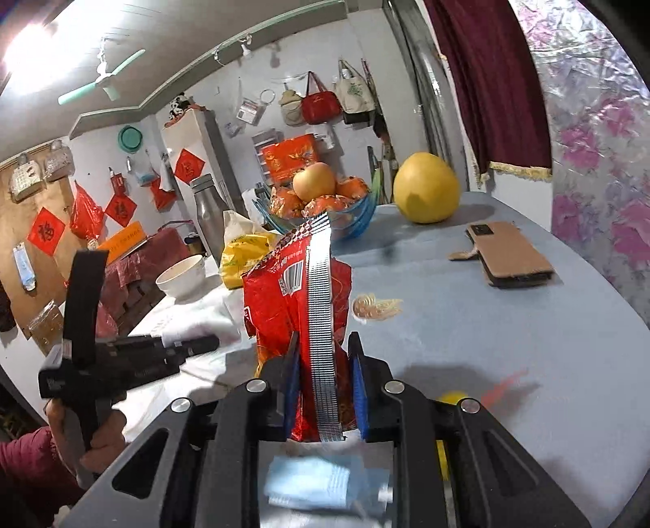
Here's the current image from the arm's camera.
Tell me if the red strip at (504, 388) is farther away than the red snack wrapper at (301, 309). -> Yes
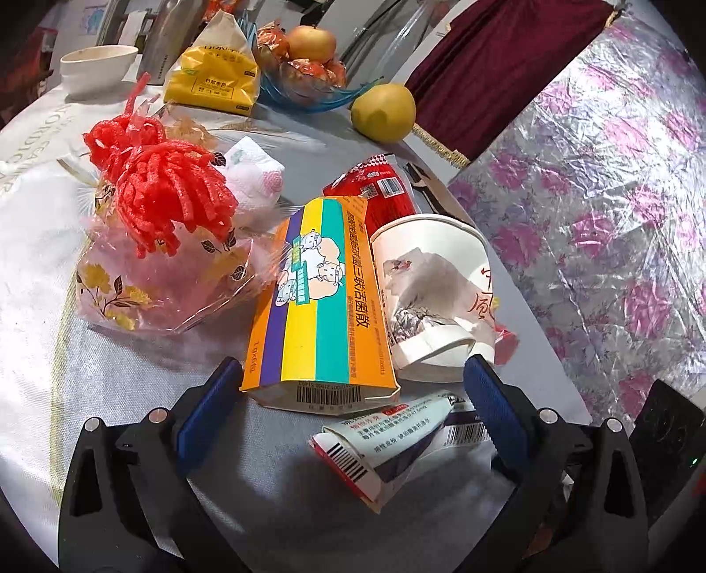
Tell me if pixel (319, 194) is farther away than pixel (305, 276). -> Yes
